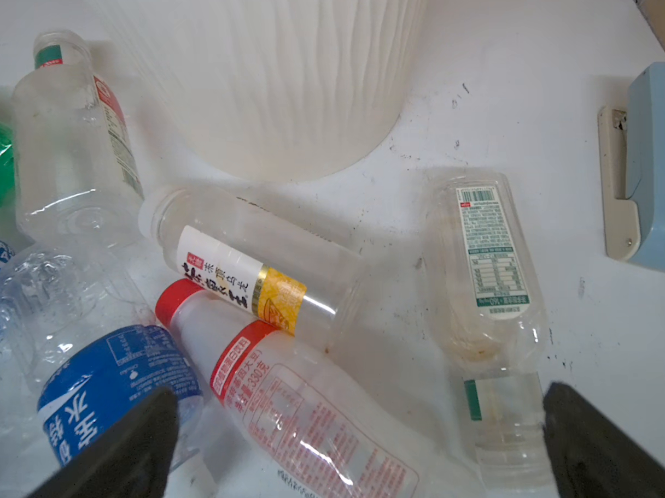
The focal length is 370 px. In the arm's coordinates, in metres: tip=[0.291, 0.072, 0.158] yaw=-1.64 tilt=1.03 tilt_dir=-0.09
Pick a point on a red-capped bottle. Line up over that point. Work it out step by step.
Red-capped bottle: pixel (307, 407)
Going straight down, the gripper lands at: (352, 424)
Gap right in the picture ≈ -0.022 m
Gap up in the picture ≈ 0.007 m
Picture right, in the arm's axes = (cos(yaw), sin(yaw)) = (cos(-1.64), sin(-1.64)) = (-0.069, -0.998)
Picture up, in the arm's axes = (-sin(yaw), cos(yaw)) = (0.998, -0.069)
Move = gap right * picture right + gap up * picture up = -0.022 * (-0.069, -0.998) + 0.007 * (0.998, -0.069) = (0.009, 0.021) m
Target = tip + move = (0.291, 0.072) + (0.009, 0.021) = (0.300, 0.093) m
Length of the move = sqrt(0.009^2 + 0.021^2) = 0.023 m
Lined up to begin with (within 0.02 m)? 0.023 >= 0.02, so no
